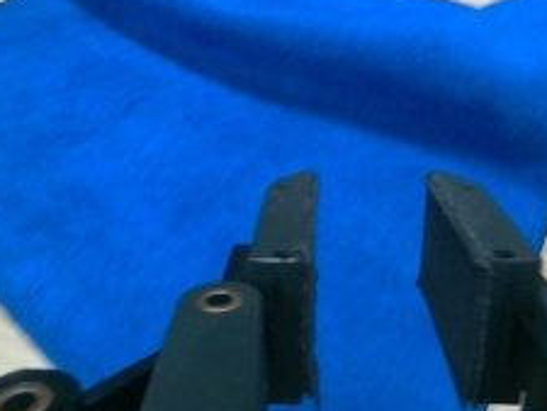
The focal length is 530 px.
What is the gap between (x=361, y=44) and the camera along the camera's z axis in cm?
20.2

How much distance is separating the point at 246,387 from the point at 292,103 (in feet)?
0.605

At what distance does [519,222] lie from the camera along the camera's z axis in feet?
0.612

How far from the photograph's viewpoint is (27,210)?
21.6cm

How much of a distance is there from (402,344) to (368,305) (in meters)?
0.017

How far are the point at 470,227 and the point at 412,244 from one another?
11.0 cm

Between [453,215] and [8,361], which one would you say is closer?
[453,215]

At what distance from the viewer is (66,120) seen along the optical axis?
0.793ft

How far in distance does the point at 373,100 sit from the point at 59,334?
0.468 feet

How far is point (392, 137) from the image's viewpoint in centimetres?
21.3

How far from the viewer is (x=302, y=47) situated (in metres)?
0.215

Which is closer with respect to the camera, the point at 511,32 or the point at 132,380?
the point at 132,380

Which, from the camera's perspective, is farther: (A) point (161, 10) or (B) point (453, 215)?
(A) point (161, 10)

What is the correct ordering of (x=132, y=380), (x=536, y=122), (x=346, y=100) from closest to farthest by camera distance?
1. (x=132, y=380)
2. (x=536, y=122)
3. (x=346, y=100)

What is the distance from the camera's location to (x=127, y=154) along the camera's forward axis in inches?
8.92

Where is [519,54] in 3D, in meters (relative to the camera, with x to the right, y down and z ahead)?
(0.091, -0.056, 0.184)

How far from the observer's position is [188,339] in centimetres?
6.5

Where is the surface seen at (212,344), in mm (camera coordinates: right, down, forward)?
(-7, 16, 64)

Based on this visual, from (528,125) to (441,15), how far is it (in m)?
0.085

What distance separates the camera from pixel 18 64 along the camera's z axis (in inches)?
10.51

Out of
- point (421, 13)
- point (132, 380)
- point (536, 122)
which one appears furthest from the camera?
point (421, 13)

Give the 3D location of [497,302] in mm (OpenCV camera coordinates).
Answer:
(31, 13, 71)

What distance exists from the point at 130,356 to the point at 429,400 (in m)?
0.096
